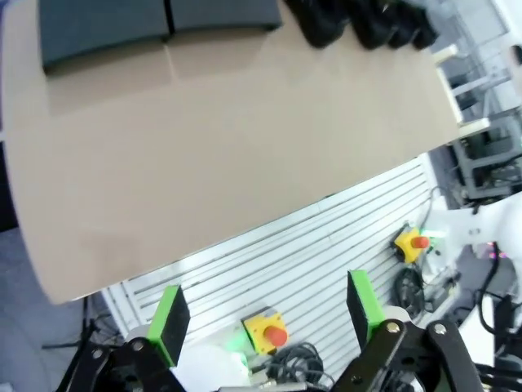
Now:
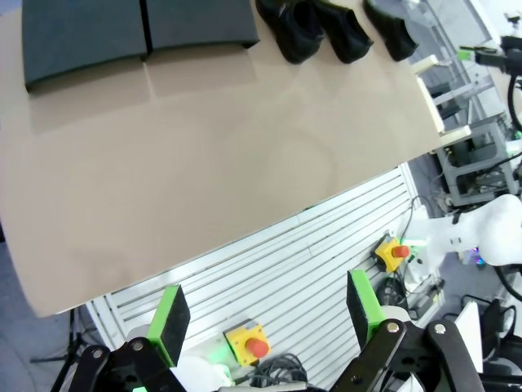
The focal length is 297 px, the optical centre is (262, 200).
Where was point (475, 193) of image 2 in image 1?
[490, 186]
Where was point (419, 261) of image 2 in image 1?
[437, 253]
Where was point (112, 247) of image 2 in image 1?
[132, 231]
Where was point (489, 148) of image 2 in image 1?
[505, 141]
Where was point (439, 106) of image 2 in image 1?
[456, 97]
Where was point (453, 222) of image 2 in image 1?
[473, 214]
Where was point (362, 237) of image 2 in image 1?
[382, 226]
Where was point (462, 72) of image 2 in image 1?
[478, 64]
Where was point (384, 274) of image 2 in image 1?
[402, 265]
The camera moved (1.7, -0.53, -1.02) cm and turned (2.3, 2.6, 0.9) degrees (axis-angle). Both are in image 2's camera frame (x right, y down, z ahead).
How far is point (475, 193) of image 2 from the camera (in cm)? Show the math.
Same point in image 1: (490, 186)
Lens distortion: too large to triangulate
Depth ~ 228.7 cm
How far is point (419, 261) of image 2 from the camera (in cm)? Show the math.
Same point in image 1: (437, 253)
Lens distortion: too large to triangulate
Depth ~ 86.3 cm
